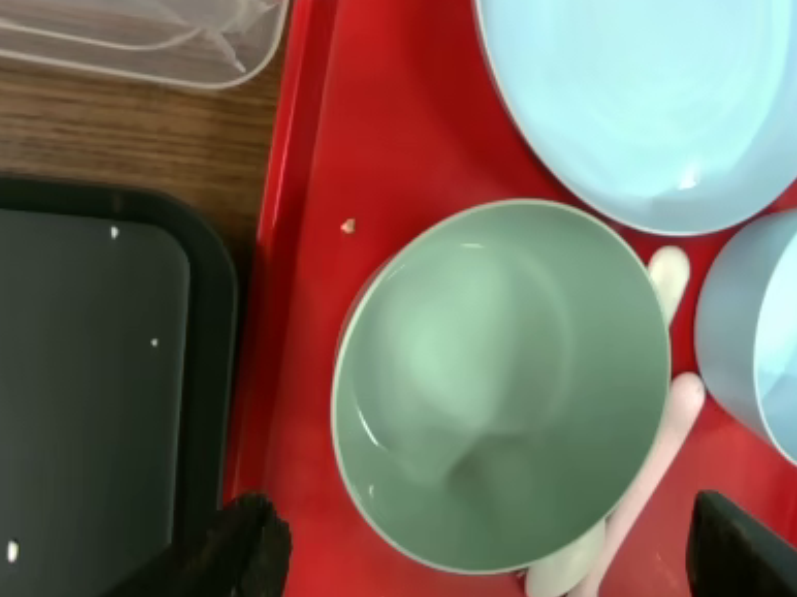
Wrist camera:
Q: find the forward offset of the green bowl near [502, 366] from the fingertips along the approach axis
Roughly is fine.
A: 15 centimetres from the fingertips.
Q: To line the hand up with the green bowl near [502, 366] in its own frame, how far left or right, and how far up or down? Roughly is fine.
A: The gripper should go 1 centimetre to the right and 7 centimetres down.
